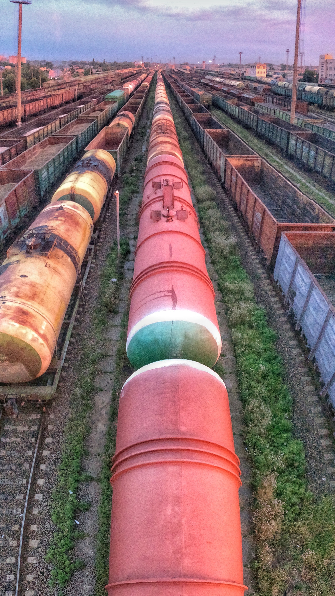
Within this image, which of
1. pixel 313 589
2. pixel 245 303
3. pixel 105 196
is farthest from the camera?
pixel 105 196

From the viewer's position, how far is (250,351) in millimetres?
12124

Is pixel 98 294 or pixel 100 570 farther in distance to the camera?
pixel 98 294

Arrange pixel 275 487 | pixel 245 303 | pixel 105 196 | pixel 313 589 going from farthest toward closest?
pixel 105 196
pixel 245 303
pixel 275 487
pixel 313 589

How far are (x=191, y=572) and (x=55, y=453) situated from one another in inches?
228

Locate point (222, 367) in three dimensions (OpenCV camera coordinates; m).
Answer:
(1.70, 2.13, 11.68)

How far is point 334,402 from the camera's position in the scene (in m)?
9.47

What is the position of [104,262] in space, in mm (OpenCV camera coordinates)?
(-2852, -1611, 16725)

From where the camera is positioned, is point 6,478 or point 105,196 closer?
point 6,478

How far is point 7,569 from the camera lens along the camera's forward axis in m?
7.44

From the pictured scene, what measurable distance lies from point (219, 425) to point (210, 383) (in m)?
0.73

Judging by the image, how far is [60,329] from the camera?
1045 centimetres

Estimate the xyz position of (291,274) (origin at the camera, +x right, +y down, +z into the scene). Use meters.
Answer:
(4.17, -0.79, 12.60)

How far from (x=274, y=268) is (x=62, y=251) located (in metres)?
8.27

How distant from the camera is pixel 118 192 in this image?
1886cm

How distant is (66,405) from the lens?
10.5 metres

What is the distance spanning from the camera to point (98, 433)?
9946 mm

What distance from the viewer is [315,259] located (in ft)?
46.2

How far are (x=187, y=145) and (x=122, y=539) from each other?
33.6 meters

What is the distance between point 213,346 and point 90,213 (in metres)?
9.62

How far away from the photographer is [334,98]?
56.0 m

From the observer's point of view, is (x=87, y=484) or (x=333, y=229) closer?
(x=87, y=484)

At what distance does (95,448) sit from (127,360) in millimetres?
3081
